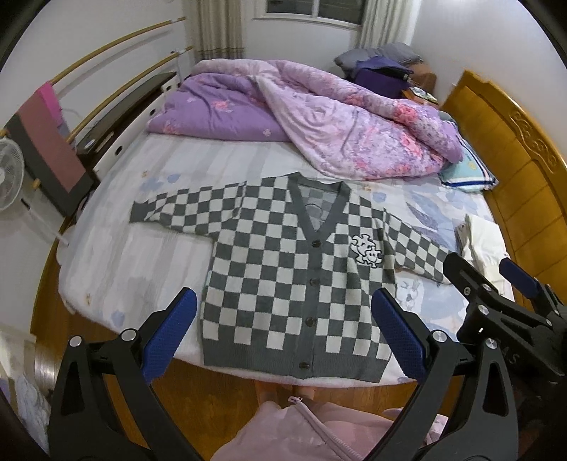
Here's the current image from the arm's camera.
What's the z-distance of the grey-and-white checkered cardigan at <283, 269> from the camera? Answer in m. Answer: 0.613
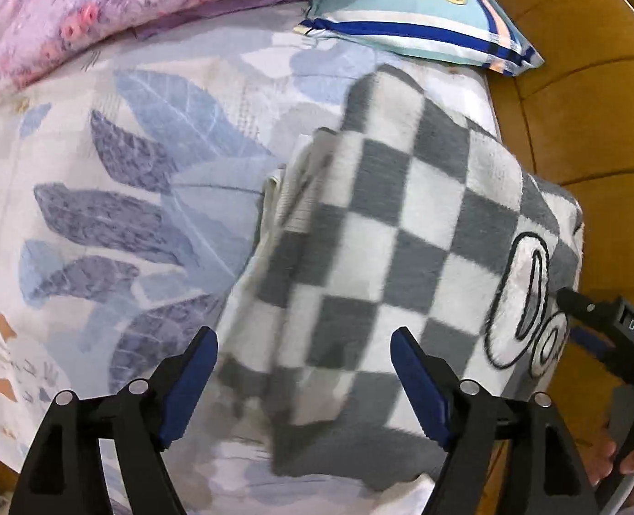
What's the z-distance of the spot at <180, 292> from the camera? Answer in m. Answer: 0.264
